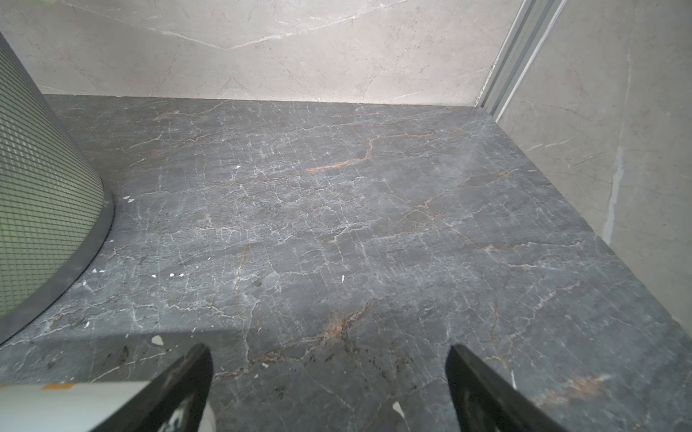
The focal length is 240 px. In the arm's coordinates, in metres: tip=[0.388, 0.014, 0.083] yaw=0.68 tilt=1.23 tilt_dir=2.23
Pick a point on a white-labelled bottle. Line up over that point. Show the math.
White-labelled bottle: at (75, 404)
Going straight down, the gripper lands at: (328, 394)
Gap right in the picture ≈ -0.099 m
Gap up in the picture ≈ -0.015 m
Picture right, in the arm's axes = (cos(yaw), sin(yaw)) = (cos(0.68), sin(0.68)) = (0.778, 0.629)
Picture up, in the arm's axes = (-sin(yaw), cos(yaw)) = (-0.629, 0.778)
Move = gap right × picture right + gap up × picture up = -0.099 × (0.778, 0.629) + (-0.015) × (-0.629, 0.778) = (-0.068, -0.074) m
New position = tip + move = (0.388, 0.014) + (-0.068, -0.074) = (0.320, -0.060) m
Length of the move = √((-0.068)² + (-0.074)²) = 0.100 m
Lined up before the move (within 0.02 m)? 0.100 ≥ 0.02, so no
